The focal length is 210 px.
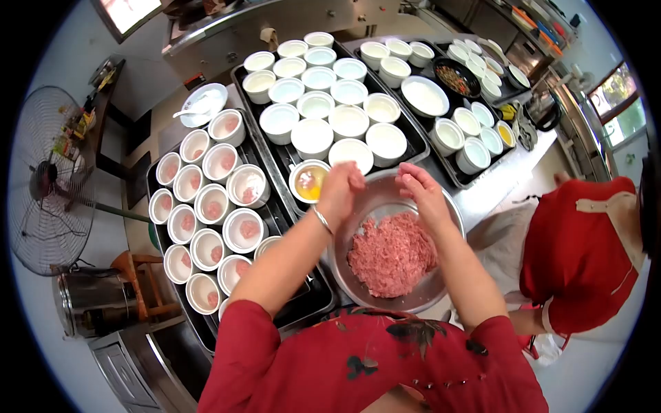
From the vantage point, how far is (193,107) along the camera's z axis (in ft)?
1.76

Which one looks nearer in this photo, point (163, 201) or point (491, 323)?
point (491, 323)

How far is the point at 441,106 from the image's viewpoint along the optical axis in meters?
0.56

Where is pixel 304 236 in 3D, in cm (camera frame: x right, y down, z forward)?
(-4.1, 4.6, 30.5)

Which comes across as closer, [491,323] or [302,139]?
[491,323]

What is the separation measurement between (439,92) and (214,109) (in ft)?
2.39

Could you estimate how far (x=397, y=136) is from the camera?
481 millimetres

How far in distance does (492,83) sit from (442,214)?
2.354ft

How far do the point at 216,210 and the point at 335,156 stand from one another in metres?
0.31

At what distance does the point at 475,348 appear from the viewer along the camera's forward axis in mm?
182

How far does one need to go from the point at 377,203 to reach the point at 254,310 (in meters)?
0.37

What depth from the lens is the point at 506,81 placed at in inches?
25.39

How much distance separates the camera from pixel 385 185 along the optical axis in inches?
19.40

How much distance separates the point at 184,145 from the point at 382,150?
52.8 centimetres

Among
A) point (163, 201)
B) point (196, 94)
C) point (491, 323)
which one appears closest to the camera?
point (491, 323)

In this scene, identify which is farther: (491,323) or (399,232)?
(399,232)

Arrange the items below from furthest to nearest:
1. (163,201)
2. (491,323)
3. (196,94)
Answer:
(196,94)
(163,201)
(491,323)

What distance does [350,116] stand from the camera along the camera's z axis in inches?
19.41

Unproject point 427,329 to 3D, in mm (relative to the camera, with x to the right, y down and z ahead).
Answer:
(128, 170, 232)

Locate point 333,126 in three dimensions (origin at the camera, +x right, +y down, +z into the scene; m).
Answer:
(0.001, -0.187, 0.480)

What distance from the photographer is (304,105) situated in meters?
0.50

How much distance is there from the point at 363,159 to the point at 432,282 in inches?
13.41

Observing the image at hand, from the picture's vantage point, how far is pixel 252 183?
51.1 cm
